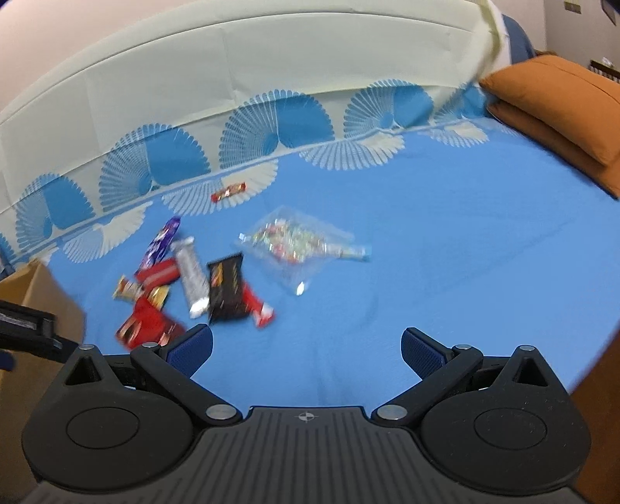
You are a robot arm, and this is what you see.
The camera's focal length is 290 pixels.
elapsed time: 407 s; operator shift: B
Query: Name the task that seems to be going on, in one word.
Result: Sorting
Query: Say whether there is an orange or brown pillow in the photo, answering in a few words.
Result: Yes, there is.
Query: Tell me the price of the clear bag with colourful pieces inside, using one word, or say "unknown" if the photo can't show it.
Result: Unknown
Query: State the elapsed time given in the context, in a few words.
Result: 407 s
Query: Guess how far the black bar at (226, 286) is from the lens. Measure in m.
Result: 0.371 meters.
